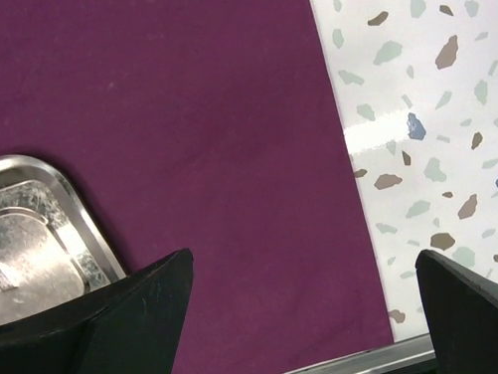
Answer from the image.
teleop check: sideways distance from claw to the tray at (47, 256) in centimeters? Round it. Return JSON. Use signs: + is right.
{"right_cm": -19}
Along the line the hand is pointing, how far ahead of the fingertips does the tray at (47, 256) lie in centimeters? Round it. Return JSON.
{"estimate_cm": 8}
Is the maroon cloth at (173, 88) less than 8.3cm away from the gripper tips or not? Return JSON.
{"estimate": false}
